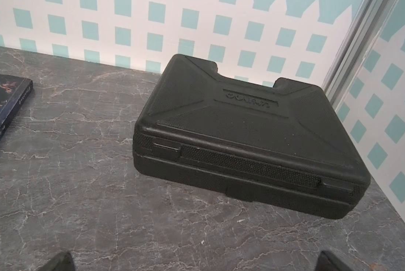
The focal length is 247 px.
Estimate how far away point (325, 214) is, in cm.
26.1
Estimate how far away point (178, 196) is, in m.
0.255
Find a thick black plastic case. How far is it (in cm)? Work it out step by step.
Location: (250, 142)
Endpoints: (141, 110), (363, 162)
Span in pixels = √((363 − 141)² + (162 − 110)²) = 228 px
Real span ≈ 22.5 cm
Distance from the camera = focal length × real span ÷ span in pixels = 247 × 22.5 ÷ 228 = 24.4 cm
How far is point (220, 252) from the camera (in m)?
0.218
